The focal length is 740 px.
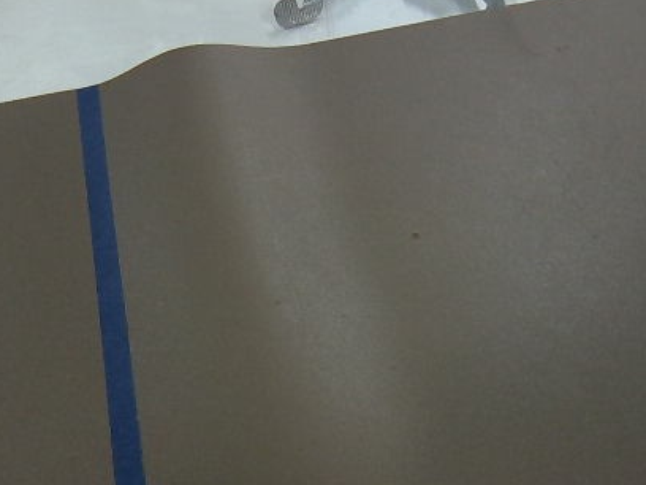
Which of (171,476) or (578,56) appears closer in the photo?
(171,476)

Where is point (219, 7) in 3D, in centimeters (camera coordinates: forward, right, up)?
(51.9, -7.0, 16.0)

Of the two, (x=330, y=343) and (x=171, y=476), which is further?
(x=330, y=343)

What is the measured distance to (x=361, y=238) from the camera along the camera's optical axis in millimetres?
293

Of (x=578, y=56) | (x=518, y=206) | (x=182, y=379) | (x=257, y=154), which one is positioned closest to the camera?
(x=182, y=379)

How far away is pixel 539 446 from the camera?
0.244 m

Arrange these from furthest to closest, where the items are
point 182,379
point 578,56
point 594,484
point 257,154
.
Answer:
point 578,56 → point 257,154 → point 182,379 → point 594,484

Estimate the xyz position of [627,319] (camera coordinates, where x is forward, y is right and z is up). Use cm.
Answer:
(26.8, 11.3, -2.8)

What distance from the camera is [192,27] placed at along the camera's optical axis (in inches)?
20.08

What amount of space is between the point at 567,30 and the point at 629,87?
0.140 feet

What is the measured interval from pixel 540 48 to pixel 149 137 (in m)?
0.183

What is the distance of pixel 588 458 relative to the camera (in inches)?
9.47

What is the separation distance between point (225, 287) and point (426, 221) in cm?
8.4

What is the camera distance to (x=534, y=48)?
0.347 m

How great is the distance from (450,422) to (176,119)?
17.8cm

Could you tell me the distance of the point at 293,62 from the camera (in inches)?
13.69

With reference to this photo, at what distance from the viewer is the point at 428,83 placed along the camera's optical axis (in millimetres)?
338

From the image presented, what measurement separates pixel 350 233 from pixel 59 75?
0.284 m

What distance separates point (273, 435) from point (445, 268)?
0.092 meters

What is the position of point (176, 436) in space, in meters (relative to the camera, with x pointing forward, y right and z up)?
(0.252, -0.051, -0.067)

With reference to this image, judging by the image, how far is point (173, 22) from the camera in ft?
1.680

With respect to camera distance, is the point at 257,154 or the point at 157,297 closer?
the point at 157,297

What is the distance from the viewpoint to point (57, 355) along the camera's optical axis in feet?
0.889
